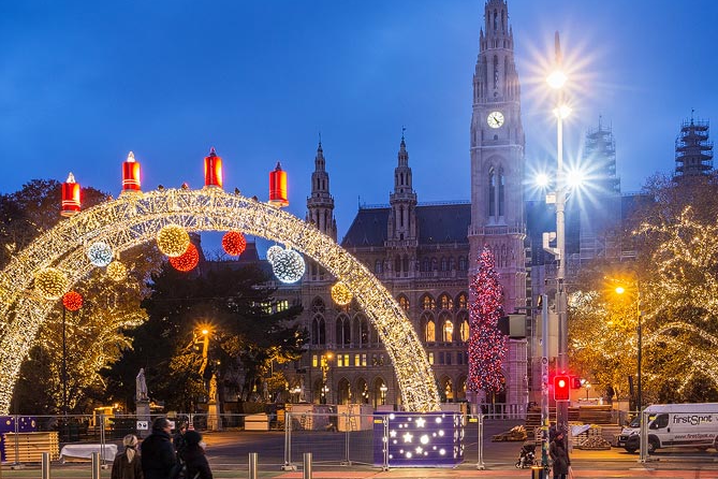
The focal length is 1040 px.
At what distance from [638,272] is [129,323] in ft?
95.1

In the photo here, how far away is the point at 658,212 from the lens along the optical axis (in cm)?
6056

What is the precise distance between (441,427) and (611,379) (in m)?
37.8

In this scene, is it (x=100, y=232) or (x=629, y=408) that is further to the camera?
(x=629, y=408)

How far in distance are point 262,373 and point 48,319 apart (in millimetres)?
24108

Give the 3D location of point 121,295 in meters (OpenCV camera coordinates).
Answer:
(-13.99, 3.33, 61.90)

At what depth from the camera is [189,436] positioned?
45.1 ft

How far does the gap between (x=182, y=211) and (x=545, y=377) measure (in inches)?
626

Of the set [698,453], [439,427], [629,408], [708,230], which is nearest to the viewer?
[439,427]

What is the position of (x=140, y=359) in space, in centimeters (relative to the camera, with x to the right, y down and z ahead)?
(-1438, 787, 6893)

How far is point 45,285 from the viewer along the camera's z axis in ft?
113

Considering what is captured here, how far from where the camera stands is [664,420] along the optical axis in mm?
40800

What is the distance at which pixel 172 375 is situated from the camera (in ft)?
227

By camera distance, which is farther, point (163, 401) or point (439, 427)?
point (163, 401)

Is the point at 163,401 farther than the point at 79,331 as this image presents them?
Yes

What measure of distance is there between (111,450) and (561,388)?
62.1 ft

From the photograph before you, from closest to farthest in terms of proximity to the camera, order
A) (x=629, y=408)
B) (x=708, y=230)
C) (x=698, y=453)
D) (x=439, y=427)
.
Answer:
(x=439, y=427), (x=698, y=453), (x=708, y=230), (x=629, y=408)

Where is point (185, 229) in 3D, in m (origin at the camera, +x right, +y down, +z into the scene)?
(-5.55, -0.33, 33.44)

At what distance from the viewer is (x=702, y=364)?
51.7m

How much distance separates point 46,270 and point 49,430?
6290 mm

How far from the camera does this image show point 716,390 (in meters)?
56.4

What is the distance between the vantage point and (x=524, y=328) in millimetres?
18508

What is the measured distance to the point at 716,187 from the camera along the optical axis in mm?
58711
